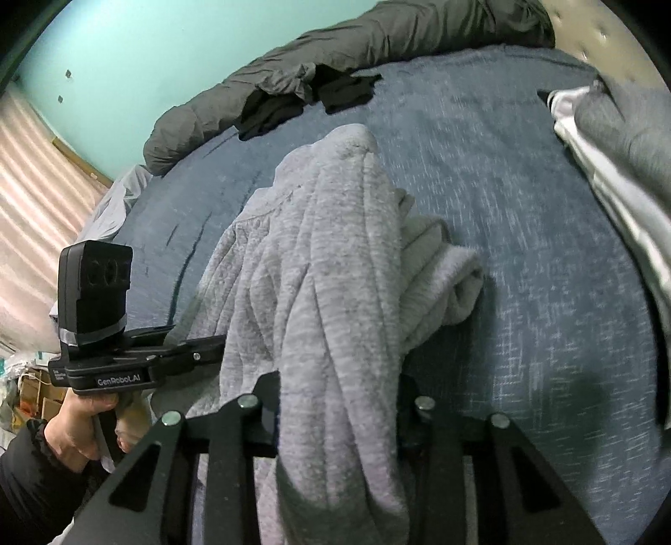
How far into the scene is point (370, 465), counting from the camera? 2.5 in
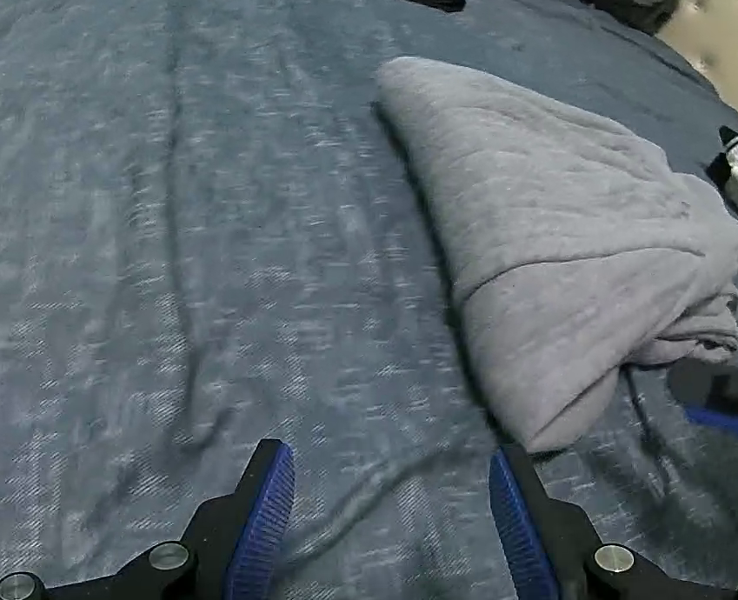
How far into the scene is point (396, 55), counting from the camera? 17.3 in
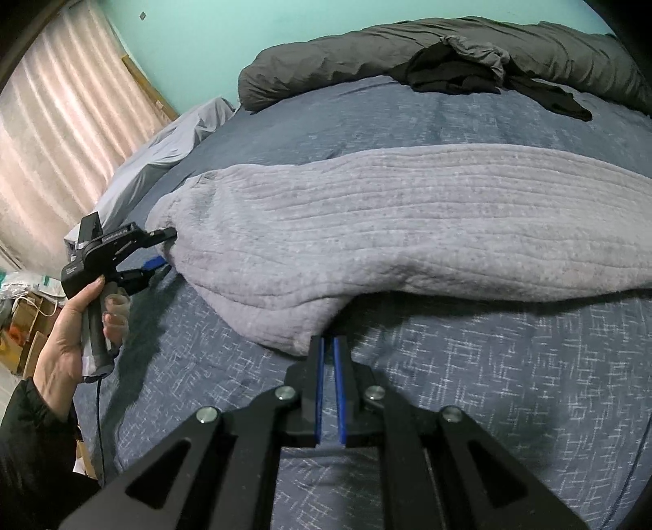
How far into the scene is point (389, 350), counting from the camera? 6.2 in
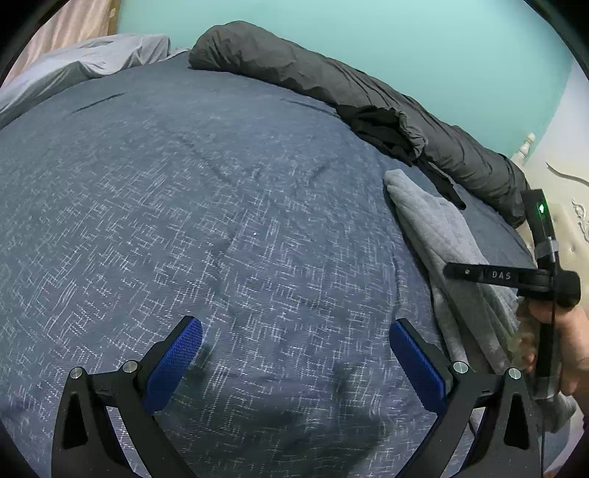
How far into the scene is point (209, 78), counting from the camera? 20.8 in
